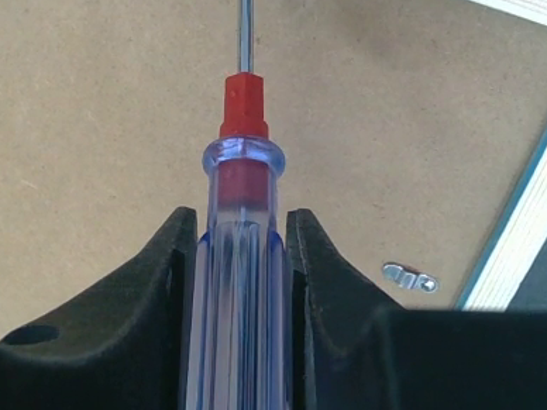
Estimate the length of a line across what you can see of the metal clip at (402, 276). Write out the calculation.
Actual size ~ 2.4 cm
Endpoints: (382, 268), (436, 290)
Size in pixels = sqrt((436 - 382)**2 + (290 - 268)**2) = 58 px
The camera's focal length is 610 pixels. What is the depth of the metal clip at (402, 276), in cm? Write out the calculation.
Depth = focal length * actual size / size in pixels = 610 * 2.4 / 58 = 25.2 cm
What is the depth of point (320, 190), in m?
0.25
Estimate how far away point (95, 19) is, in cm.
24.5
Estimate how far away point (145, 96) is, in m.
0.25
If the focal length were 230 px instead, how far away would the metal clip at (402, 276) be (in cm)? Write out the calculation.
Depth = focal length * actual size / size in pixels = 230 * 2.4 / 58 = 9.5 cm
